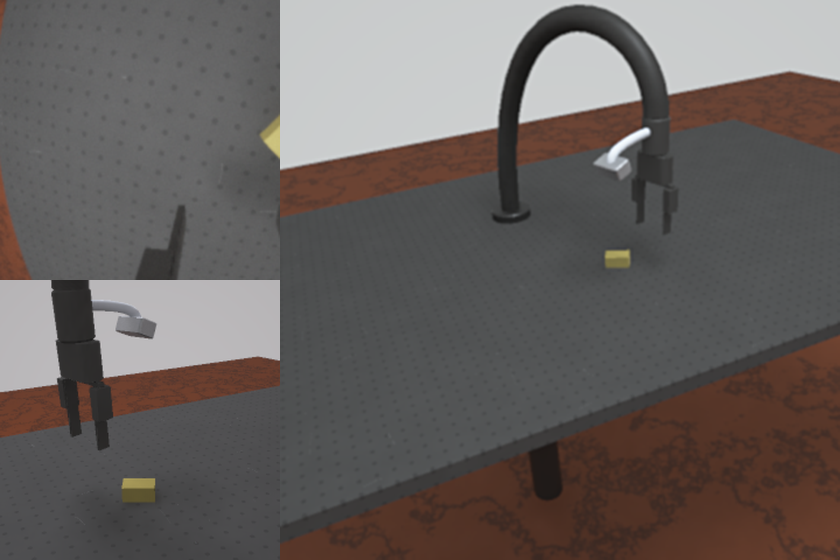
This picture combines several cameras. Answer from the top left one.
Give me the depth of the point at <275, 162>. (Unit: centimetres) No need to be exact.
20 cm

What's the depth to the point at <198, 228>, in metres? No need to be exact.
0.25 m

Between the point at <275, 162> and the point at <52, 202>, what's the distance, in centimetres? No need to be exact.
27 cm

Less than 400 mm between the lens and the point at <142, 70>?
yes

